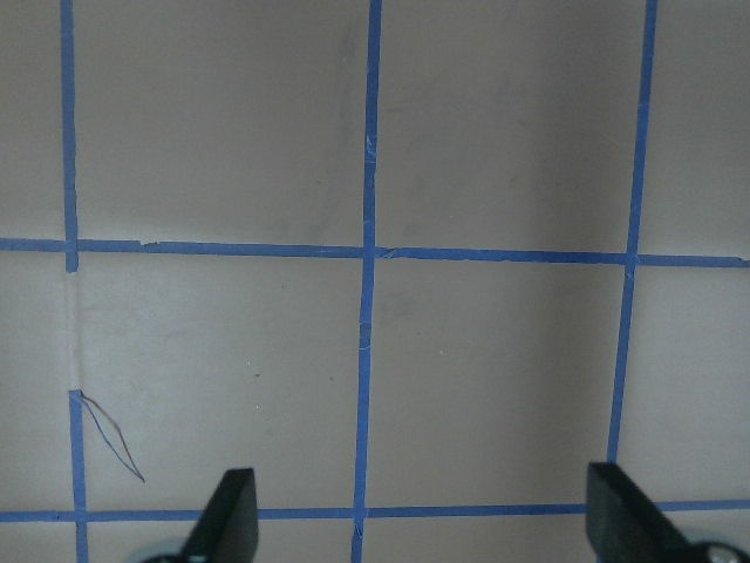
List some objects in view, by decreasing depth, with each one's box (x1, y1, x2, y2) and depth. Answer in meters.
- blue tape: [656, 498, 750, 511]; 0.531 m
- blue tape: [368, 504, 586, 518]; 0.516 m
- blue tape: [258, 508, 354, 520]; 0.497 m
- blue tape: [639, 255, 750, 269]; 0.493 m
- blue tape: [87, 510, 202, 522]; 0.484 m
- blue tape: [0, 511, 77, 523]; 0.473 m
- blue tape: [350, 0, 382, 563]; 0.471 m
- blue tape: [69, 389, 88, 563]; 0.466 m
- blue tape: [60, 0, 79, 272]; 0.451 m
- blue tape: [0, 238, 67, 252]; 0.445 m

